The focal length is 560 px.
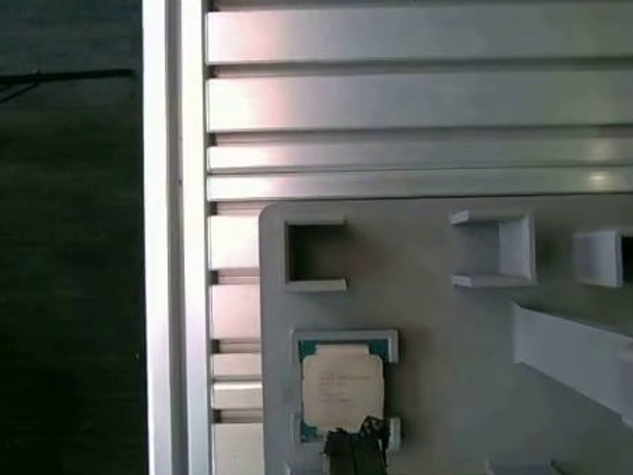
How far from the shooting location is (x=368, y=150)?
1.050 ft

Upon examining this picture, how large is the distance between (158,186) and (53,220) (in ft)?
3.202

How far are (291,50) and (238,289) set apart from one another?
0.466 ft

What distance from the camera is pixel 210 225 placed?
32.1 cm

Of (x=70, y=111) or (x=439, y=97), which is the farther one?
(x=70, y=111)

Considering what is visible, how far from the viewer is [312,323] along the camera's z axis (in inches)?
12.26

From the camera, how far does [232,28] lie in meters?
0.323

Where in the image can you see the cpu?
[340, 386]

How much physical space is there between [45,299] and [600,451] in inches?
44.59

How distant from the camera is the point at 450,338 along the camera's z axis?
309mm

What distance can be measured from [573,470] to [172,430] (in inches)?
8.95

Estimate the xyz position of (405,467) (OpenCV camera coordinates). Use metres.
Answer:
(0.050, 0.128, 0.308)

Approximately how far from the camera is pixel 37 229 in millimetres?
1177

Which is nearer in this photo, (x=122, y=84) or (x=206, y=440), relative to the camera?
(x=206, y=440)

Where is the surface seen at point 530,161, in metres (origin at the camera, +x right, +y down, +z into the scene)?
(0.123, -0.044, 0.317)

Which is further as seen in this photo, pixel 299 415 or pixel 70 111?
pixel 70 111

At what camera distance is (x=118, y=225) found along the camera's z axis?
117.0cm

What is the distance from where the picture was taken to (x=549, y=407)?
12.11 inches
